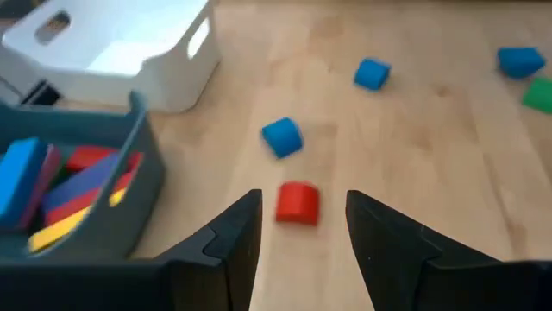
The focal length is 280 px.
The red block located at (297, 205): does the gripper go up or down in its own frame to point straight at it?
Down.

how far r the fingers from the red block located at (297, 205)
Approximately 11.8 cm.

